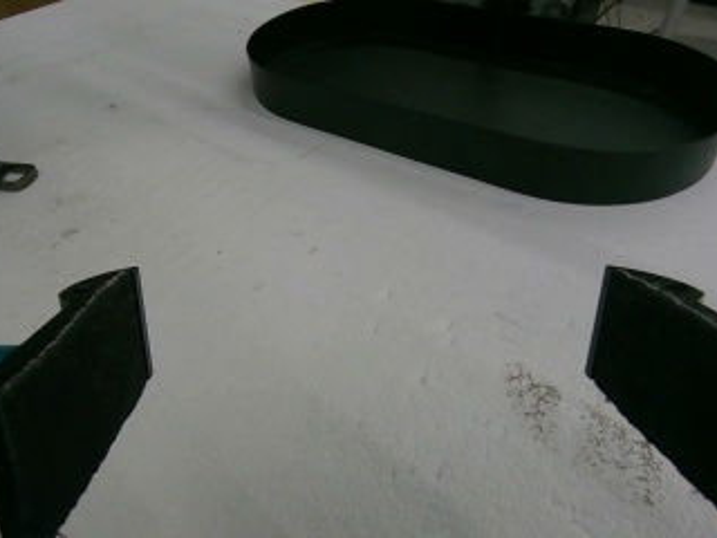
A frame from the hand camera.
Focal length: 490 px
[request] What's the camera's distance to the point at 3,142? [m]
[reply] 0.305 meters.
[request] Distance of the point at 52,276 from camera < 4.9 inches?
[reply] No.
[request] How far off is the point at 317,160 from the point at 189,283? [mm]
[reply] 109 millimeters.
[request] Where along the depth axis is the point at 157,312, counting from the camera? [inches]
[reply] 7.7 inches.
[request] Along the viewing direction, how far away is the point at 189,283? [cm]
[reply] 20.9 centimeters.
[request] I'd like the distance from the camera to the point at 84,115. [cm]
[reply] 32.9 centimeters.
